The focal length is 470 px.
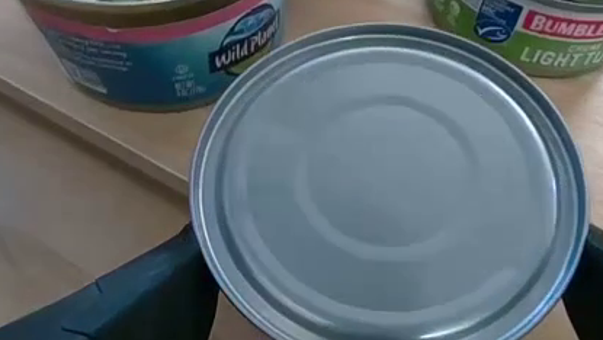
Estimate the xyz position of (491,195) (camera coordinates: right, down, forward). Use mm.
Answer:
(37, 5, 88)

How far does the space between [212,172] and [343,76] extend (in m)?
0.035

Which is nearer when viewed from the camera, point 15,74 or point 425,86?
point 425,86

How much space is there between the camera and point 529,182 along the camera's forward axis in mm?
88

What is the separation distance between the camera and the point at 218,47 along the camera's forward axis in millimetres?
137

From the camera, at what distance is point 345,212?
0.295ft

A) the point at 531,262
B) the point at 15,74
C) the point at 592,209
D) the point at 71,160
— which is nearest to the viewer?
the point at 531,262

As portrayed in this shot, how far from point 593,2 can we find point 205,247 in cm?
13.2

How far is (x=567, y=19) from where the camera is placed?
5.49 inches

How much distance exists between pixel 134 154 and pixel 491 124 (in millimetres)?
106

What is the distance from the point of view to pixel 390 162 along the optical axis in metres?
0.093

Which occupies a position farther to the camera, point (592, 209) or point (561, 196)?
point (592, 209)

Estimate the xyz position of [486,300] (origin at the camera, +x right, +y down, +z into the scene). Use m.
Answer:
(0.032, 0.023, 0.080)

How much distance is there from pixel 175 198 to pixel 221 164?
0.102m

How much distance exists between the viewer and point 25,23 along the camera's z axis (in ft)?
0.593

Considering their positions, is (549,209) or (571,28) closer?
(549,209)

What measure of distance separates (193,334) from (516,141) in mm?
74

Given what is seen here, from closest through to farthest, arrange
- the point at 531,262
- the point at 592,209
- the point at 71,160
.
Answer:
the point at 531,262, the point at 592,209, the point at 71,160

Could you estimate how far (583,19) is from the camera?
0.138 metres

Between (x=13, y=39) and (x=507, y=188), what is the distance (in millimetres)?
174

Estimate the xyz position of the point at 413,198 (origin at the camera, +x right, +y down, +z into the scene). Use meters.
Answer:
(0.022, 0.005, 0.090)

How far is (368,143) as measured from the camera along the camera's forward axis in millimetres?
96

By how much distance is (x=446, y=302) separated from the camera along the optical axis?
0.263 ft
